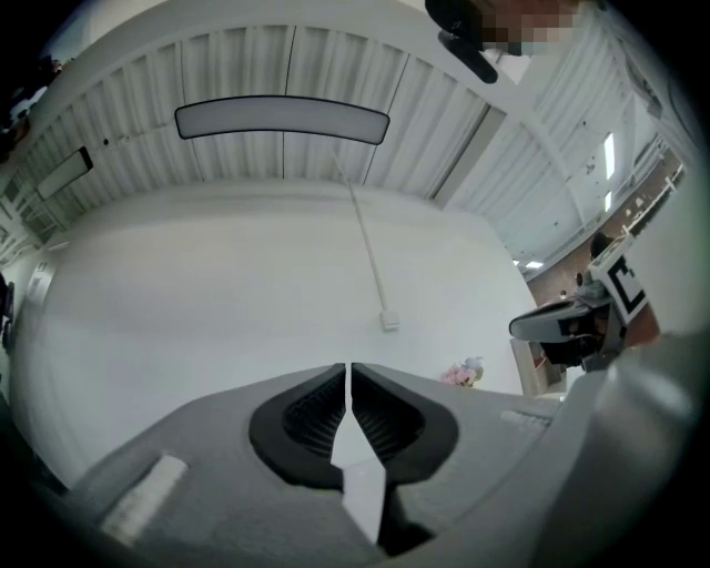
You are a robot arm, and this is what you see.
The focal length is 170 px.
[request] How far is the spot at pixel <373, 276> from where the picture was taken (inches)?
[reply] 36.7in
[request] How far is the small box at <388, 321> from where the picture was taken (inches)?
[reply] 30.5in
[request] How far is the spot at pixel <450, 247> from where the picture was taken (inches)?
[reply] 50.2in
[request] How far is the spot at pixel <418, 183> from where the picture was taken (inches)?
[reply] 59.5in
